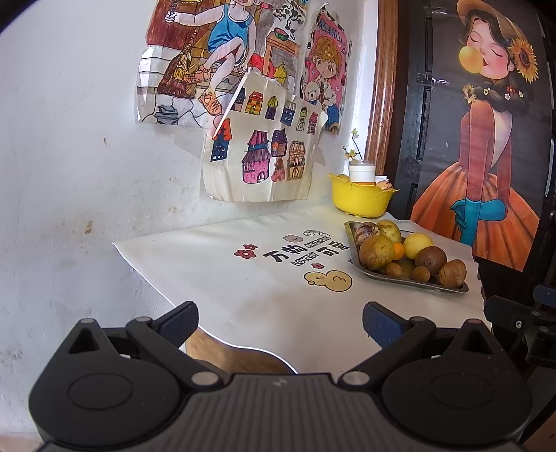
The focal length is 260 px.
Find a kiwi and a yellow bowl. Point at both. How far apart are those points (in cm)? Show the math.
Kiwi: at (431, 258), depth ~ 36.7 cm
Yellow bowl: at (367, 201), depth ~ 67.3 cm
Offset across the image ~ 13.5 cm
Depth offset = 67.3 - 36.7 = 30.6 cm
Distance = sqrt(offset across the image**2 + depth offset**2) = sqrt(13.5**2 + 30.6**2) = 33.4 cm
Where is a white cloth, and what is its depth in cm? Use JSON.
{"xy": [259, 301], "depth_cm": 26.1}
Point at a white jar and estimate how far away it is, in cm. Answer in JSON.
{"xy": [361, 170], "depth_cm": 68.3}
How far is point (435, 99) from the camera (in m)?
0.781
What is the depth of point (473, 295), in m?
0.326
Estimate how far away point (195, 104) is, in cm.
36.0
